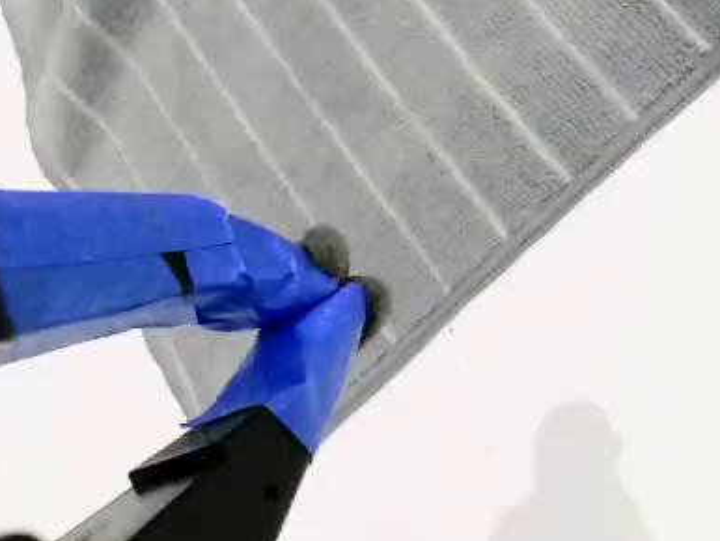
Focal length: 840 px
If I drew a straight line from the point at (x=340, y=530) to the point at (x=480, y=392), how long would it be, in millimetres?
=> 66 millimetres
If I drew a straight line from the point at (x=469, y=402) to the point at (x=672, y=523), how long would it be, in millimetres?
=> 63 millimetres
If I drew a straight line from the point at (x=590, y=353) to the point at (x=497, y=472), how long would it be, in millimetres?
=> 45 millimetres
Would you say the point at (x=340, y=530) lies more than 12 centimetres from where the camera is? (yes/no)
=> Yes
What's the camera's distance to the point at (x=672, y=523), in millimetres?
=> 219 millimetres
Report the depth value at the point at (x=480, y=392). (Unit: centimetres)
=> 25 centimetres
